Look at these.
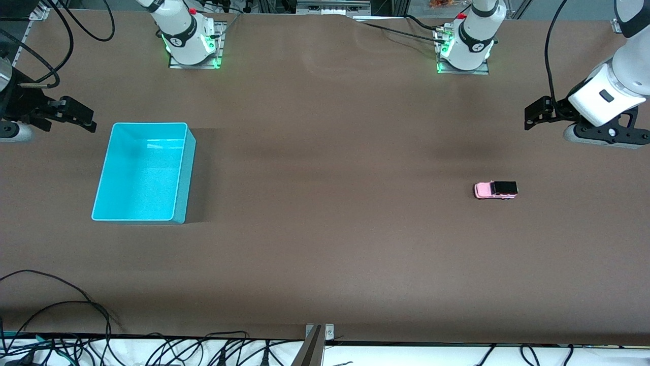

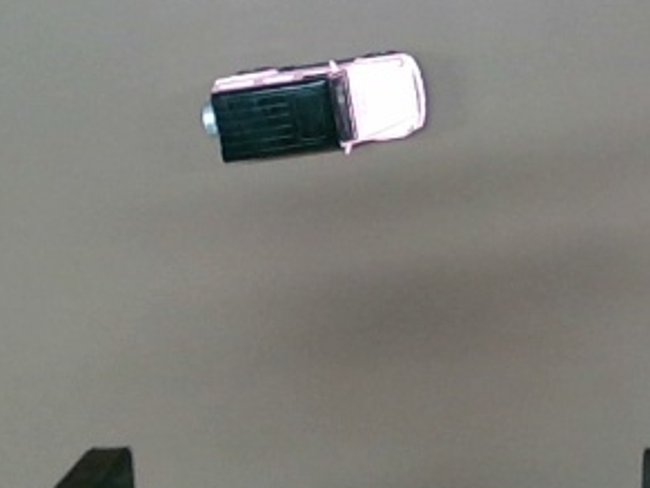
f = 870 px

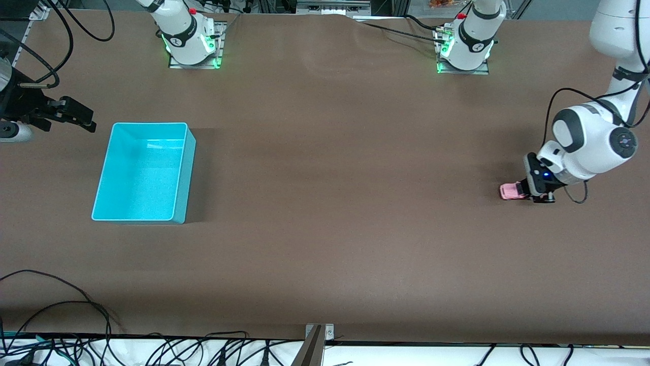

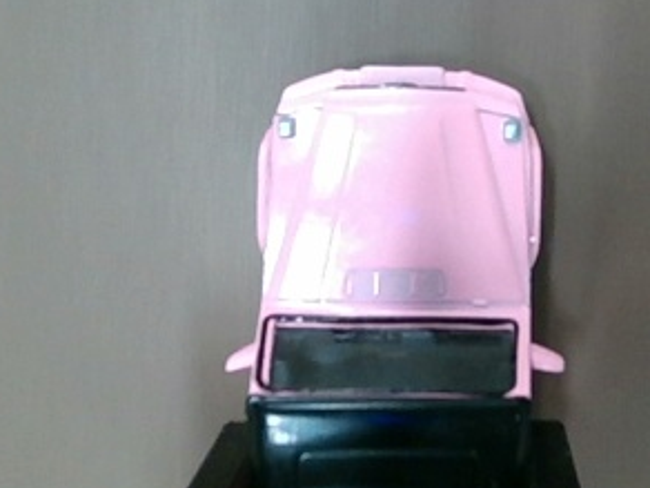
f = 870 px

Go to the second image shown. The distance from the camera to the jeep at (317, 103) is 50.3cm.
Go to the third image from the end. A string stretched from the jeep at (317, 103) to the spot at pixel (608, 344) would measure 25.2cm.
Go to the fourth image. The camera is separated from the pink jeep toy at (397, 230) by 14.9cm.
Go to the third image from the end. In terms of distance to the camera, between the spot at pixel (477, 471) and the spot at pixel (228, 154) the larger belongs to the spot at pixel (477, 471).
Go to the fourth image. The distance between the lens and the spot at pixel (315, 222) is 15.2cm.
